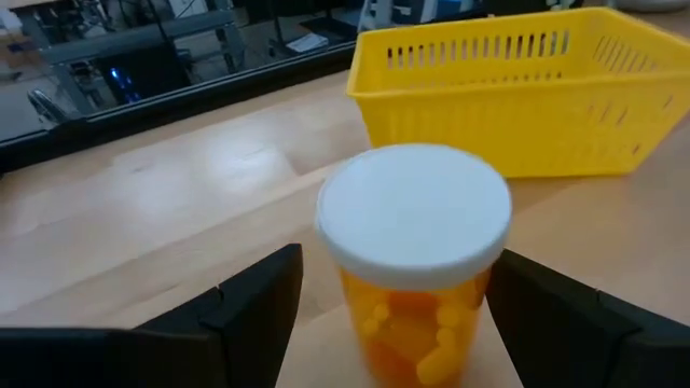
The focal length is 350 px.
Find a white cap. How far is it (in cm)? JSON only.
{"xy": [413, 204], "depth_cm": 7.5}
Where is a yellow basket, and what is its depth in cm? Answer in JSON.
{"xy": [550, 91], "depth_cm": 13.7}
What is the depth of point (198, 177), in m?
0.22
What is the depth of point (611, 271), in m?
0.13
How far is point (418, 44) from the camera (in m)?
0.23
